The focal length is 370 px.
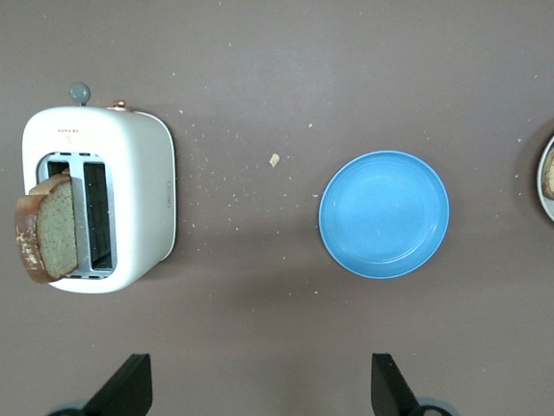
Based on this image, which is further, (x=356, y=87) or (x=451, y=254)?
(x=451, y=254)

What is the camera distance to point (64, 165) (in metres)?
0.453

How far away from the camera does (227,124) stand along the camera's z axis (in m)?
0.572

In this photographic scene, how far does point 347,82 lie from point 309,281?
31.5cm

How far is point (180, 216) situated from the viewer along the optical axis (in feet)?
1.965

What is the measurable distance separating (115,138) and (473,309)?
0.595 meters

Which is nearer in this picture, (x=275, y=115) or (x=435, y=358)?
(x=275, y=115)

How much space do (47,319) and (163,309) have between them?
204 millimetres

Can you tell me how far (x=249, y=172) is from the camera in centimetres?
58.3

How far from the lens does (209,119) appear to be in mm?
572

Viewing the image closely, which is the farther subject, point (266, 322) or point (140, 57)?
point (266, 322)

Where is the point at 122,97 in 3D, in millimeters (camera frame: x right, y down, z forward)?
(-232, -165, 571)

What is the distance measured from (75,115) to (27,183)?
0.100m

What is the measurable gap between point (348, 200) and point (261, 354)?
30.4 centimetres

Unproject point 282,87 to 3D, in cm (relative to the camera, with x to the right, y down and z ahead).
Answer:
(0.9, -17.9, 56.0)

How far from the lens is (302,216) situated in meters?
0.592

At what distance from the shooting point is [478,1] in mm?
529

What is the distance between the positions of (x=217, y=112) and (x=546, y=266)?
58.2 cm

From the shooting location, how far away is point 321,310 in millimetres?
618

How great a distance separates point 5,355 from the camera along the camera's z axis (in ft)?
2.148

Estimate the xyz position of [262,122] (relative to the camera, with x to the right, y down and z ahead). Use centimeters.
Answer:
(-2.2, -12.9, 56.9)
